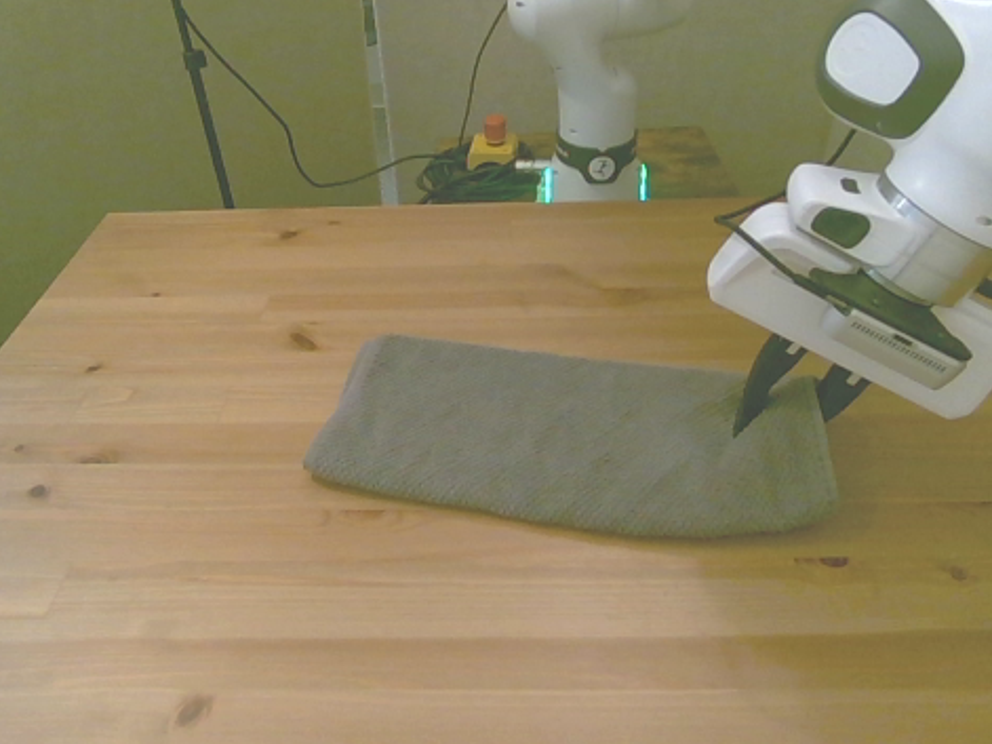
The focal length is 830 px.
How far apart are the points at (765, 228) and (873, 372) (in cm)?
13.0
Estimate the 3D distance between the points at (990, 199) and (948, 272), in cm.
4.9
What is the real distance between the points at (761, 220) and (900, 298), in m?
0.10
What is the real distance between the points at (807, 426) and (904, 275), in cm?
15.1
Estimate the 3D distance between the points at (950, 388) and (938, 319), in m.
0.05
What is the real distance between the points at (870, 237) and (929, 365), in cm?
11.2
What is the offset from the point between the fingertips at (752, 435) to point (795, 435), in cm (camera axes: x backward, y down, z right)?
2.3, -0.5, 2.3
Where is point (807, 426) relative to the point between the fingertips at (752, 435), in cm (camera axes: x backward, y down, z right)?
2.9, -1.2, 3.0
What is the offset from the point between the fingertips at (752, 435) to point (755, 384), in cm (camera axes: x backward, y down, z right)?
3.3, -4.3, -1.0
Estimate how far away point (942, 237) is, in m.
0.48
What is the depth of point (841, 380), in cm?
57.8
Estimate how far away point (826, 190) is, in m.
0.52
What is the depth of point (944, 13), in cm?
49.0
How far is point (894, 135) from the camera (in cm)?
50.8
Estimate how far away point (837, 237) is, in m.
0.51
